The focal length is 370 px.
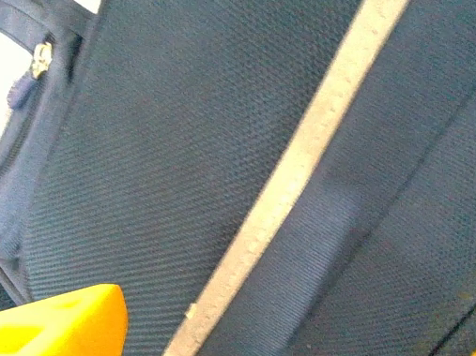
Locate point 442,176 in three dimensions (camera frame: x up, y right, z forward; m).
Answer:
(0.000, 0.042, 0.073)

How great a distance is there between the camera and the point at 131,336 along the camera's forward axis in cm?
11.9

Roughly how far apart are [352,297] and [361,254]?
1.0 cm

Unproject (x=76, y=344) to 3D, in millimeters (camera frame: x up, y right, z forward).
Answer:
(-33, -32, 72)

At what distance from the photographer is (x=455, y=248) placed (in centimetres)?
6.7

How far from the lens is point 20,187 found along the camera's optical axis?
0.604ft

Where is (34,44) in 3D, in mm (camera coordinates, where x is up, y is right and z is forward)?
(71, -108, 203)

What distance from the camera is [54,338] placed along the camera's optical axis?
0.066 metres

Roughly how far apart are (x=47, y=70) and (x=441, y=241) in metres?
0.192

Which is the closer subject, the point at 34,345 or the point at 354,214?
the point at 34,345

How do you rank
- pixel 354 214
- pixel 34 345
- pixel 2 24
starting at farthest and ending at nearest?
pixel 2 24
pixel 354 214
pixel 34 345

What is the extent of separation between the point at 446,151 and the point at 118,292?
8.3 cm

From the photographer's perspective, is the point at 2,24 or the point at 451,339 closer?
the point at 451,339

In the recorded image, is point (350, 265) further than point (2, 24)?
No

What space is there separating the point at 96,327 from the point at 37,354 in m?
0.018

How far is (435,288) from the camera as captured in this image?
2.70 inches

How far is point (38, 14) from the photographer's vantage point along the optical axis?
0.202 m

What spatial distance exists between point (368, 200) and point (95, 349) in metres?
0.070

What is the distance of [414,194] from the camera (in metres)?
0.077

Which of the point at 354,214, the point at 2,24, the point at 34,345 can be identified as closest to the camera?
the point at 34,345

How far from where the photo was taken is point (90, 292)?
3.36 inches

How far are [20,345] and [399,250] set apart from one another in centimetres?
8.0

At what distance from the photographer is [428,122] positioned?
0.260ft
